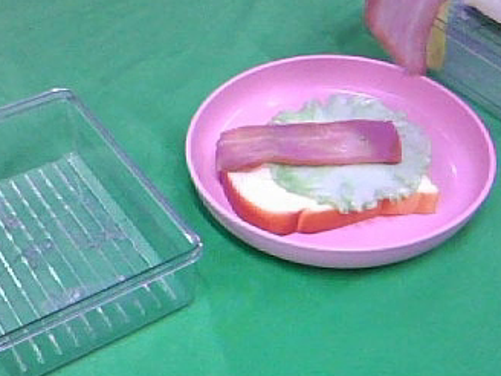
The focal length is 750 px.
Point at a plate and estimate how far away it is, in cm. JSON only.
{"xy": [278, 86], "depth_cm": 58.2}
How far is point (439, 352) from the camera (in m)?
0.44
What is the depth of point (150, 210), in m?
0.48
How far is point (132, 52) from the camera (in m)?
0.65
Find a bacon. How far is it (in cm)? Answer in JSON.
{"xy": [339, 141], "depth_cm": 51.7}
